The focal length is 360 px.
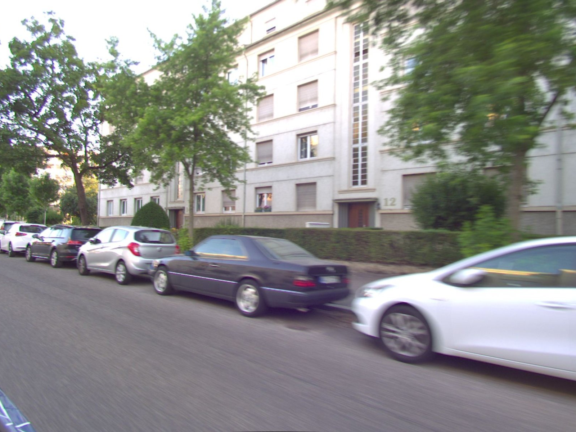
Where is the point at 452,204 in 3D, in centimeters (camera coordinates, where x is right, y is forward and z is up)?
(504, 1111, 33)

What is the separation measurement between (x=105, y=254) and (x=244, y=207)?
51.5ft

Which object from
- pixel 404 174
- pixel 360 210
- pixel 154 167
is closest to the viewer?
pixel 154 167

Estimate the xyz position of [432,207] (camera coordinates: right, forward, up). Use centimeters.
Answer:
(465, 1170, 26)

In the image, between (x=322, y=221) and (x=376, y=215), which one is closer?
(x=376, y=215)

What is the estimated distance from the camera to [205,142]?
16.4m

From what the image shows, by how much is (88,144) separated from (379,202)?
56.2ft

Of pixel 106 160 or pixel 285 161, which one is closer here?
pixel 285 161

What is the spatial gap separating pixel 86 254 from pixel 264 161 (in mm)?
15407

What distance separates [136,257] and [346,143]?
14267 millimetres

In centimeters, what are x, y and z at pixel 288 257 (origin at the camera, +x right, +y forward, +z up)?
(1, 610, -69)

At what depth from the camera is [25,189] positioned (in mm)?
34330

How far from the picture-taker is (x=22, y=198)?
3437 cm

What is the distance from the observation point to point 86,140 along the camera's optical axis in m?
20.8

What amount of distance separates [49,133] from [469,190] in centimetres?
2051

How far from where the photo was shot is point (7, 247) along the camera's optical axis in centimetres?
1565

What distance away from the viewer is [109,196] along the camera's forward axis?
1543 inches

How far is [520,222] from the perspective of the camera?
789cm

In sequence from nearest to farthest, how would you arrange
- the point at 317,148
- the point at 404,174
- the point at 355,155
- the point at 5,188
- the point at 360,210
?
1. the point at 404,174
2. the point at 360,210
3. the point at 355,155
4. the point at 317,148
5. the point at 5,188

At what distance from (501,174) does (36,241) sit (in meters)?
15.9

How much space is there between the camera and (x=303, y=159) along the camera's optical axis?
2220cm

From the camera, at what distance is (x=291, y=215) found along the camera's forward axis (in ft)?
73.0

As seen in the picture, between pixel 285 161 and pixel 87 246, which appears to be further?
pixel 285 161
